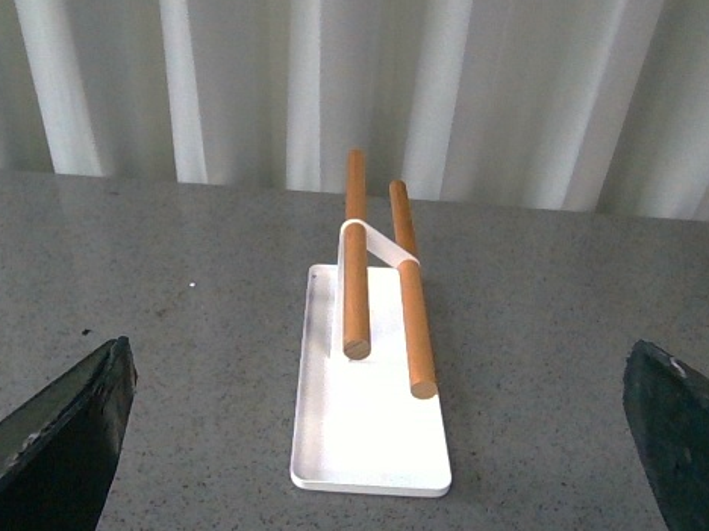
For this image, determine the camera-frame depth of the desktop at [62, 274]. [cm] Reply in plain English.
The distance from the camera to the desktop at [62, 274] is 56.6 cm.

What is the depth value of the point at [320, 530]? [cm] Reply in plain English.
The point at [320, 530] is at a depth of 37.0 cm.

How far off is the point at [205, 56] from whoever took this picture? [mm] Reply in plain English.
The point at [205, 56] appears at a camera distance of 647 mm.

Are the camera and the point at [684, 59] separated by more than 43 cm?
yes

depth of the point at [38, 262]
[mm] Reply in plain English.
The distance from the camera to the point at [38, 262] is 579 mm.

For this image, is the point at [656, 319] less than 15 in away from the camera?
no

